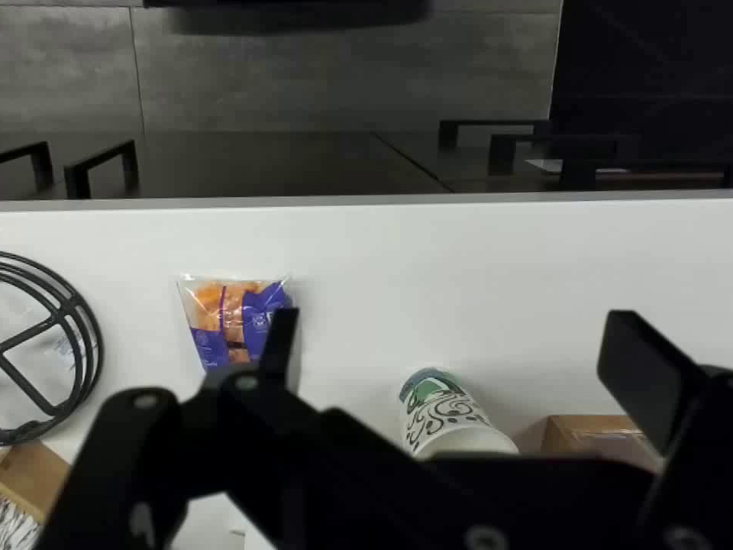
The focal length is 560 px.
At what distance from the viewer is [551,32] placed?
1.258 metres

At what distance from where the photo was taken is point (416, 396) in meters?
0.466

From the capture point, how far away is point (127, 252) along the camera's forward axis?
0.437 m

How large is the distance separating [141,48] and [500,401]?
3.461 feet

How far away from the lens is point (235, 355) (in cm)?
45.0

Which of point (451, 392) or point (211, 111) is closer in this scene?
point (451, 392)

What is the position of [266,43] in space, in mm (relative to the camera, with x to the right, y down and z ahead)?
(-214, -496, 1190)

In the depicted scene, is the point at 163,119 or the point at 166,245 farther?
the point at 163,119

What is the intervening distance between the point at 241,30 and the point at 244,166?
44.4 centimetres

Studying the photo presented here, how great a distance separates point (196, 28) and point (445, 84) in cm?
55.0

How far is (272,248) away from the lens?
17.74 inches

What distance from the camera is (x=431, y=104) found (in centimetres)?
127.9

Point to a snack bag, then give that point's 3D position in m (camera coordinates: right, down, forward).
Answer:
(236, 317), at (-0.104, 0.034, 0.440)

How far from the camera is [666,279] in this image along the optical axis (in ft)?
1.666

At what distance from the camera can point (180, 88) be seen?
1200mm

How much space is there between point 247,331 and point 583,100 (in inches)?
42.92

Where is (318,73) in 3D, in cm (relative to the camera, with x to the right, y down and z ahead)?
(-10.5, -44.1, 122.4)

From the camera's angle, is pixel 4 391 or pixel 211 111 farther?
pixel 211 111
